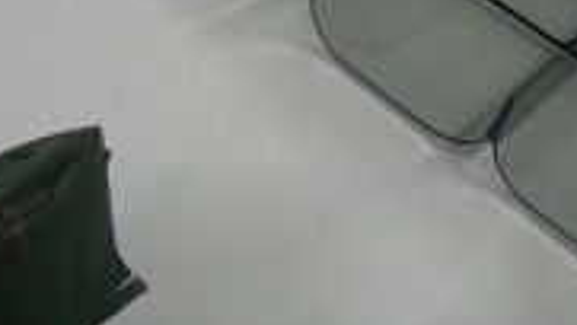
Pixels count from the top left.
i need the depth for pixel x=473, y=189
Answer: 6.5 in
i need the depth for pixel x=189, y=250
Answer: 5.7 in
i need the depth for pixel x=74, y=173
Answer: 3.3 in
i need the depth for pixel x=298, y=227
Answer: 6.0 in
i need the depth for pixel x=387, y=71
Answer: 6.8 in
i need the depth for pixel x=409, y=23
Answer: 6.2 in
